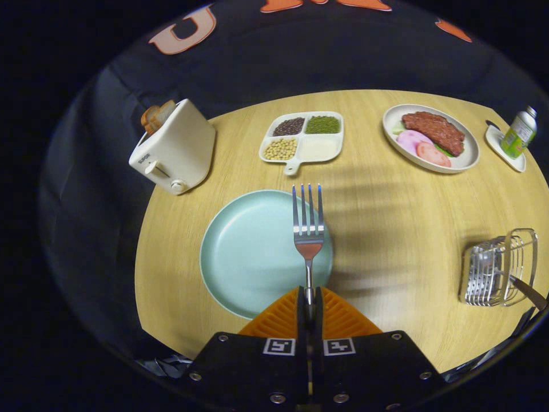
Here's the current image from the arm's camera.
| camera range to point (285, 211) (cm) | 28 |
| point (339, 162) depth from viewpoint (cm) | 30 |
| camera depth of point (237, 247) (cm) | 29 |
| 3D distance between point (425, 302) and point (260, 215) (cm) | 29 |
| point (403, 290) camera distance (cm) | 18 |
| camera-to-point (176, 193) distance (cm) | 42 |
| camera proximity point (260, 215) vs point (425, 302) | point (425, 302) |
